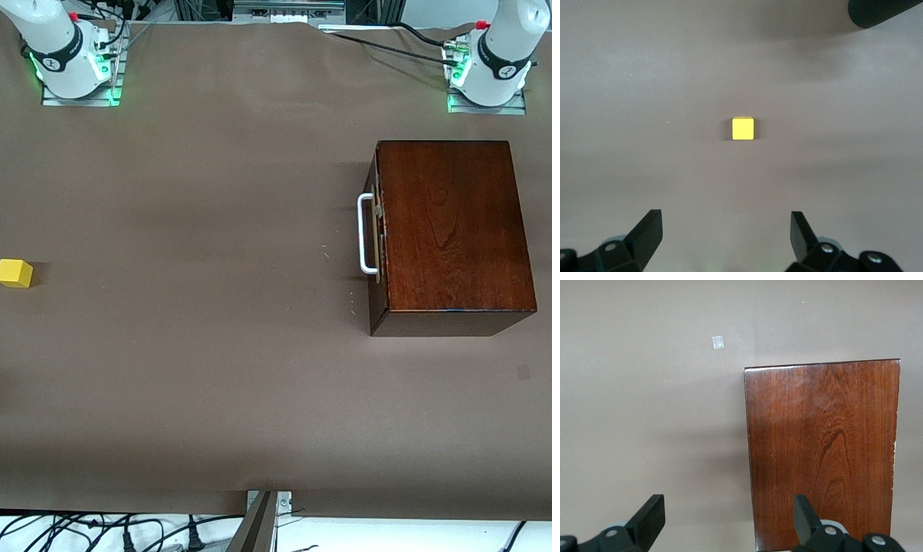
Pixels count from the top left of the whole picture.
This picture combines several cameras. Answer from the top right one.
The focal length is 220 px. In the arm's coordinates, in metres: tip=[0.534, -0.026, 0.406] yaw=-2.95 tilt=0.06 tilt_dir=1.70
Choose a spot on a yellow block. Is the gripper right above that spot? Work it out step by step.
Yellow block: at (743, 129)
Going straight down, the gripper lands at: (737, 136)
Error right in the picture: about 0.015 m
Error up in the picture: about 0.015 m
Picture right, in the arm's axes = (cos(yaw), sin(yaw)) = (cos(-2.95), sin(-2.95)) = (-0.982, -0.190)
Picture up, in the arm's axes = (-sin(yaw), cos(yaw)) = (0.190, -0.982)
Move = error right * picture right + error up * picture up = 0.015 * (-0.982, -0.190) + 0.015 * (0.190, -0.982) = (-0.012, -0.018) m
Goal = tip + move = (0.534, -0.026) + (-0.012, -0.018) = (0.522, -0.044) m
Length of the move = sqrt((-0.012)^2 + (-0.018)^2) = 0.022 m
Lined up (within 0.02 m)? 0.022 >= 0.02, so no
